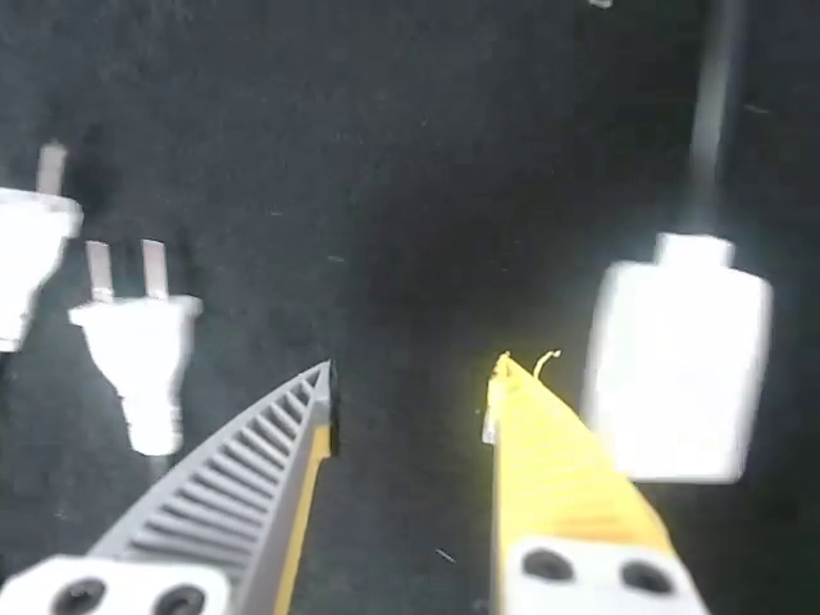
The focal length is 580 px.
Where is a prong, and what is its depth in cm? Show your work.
Pixel: (151, 249)
Endpoints: (153, 242), (157, 298)
Span in the image = √((157 − 153)² + (298 − 242)²) = 56 px
Actual span ≈ 1.4 cm
Distance from the camera = focal length × actual span ÷ span in the image = 580 × 1.4 ÷ 56 = 14.5 cm
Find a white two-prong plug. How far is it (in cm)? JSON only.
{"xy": [137, 338], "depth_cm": 13.3}
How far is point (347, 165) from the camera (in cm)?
13.9
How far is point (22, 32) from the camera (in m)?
0.136
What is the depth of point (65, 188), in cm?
14.0
